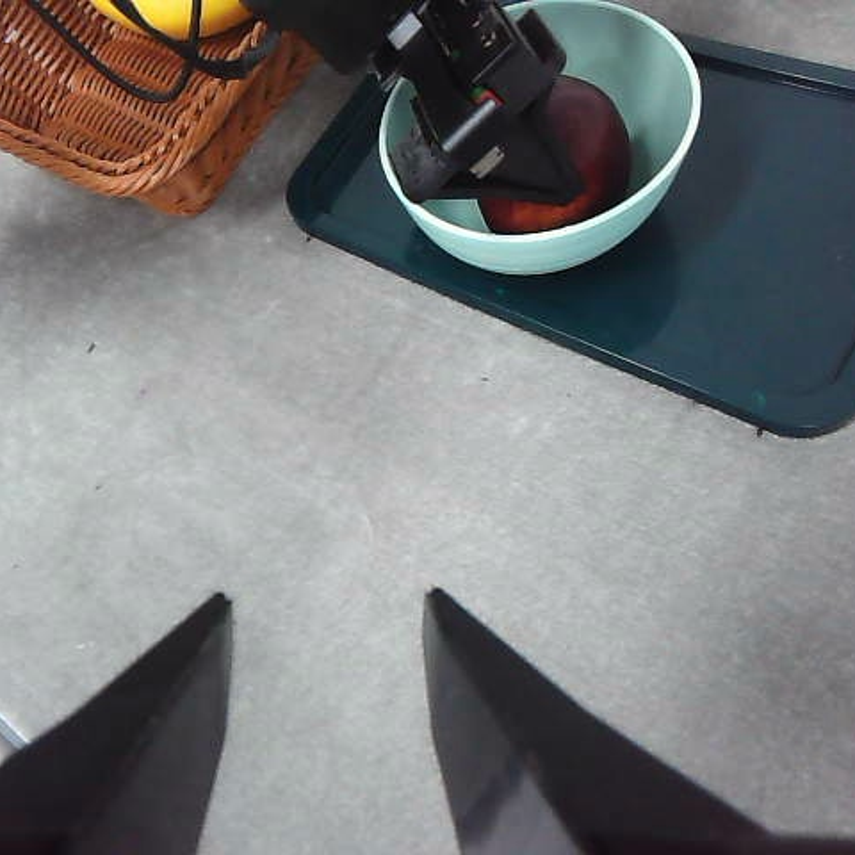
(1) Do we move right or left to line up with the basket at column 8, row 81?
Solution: My answer: left.
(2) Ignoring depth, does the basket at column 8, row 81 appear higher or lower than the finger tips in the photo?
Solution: In the photo, the basket at column 8, row 81 appears higher than the finger tips.
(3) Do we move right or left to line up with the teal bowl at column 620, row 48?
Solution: My answer: right.
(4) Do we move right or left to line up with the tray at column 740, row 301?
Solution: My answer: right.
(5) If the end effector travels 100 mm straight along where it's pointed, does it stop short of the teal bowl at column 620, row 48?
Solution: yes
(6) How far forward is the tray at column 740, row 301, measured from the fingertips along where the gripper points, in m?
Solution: Something like 0.207 m.
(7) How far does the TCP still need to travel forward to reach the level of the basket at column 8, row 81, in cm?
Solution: That'd be 39.9 cm.
